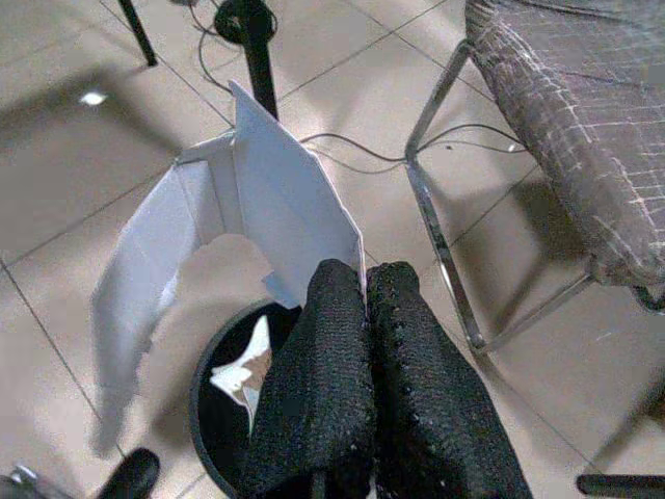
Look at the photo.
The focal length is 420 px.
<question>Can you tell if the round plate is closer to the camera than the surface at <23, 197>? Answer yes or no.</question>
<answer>This image doesn't seem to have a round plate in it.</answer>
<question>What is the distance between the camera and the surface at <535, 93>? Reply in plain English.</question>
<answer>Looking through the camera, the surface at <535, 93> is about 483 mm away.</answer>
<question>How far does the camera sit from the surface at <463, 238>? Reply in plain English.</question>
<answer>The range from the camera to the surface at <463, 238> is 855 mm.</answer>
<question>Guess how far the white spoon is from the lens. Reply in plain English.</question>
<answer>There isn't a white spoon in this view.</answer>
